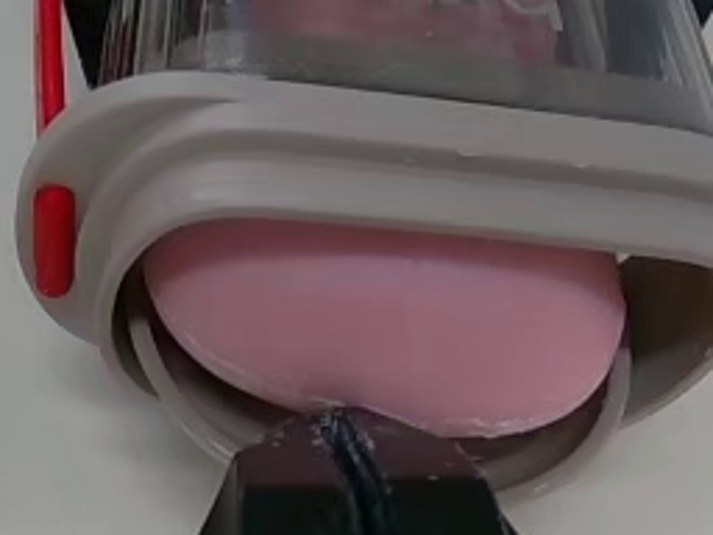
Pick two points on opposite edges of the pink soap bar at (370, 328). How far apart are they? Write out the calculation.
Physical size ≈ 4.5 cm
Edges: (155, 308), (613, 351)
Size in the image = √((613 - 155)² + (351 - 308)²) = 460 px
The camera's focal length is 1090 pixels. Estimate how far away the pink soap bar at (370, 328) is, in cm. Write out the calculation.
Depth = focal length · physical size / size in the image = 1090 · 4.5 / 460 = 10.7 cm
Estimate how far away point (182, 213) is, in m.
0.095
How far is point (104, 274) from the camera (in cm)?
10.3
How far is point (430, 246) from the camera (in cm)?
10.2
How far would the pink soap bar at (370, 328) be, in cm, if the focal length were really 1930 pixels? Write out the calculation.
Depth = focal length · physical size / size in the image = 1930 · 4.5 / 460 = 18.9 cm
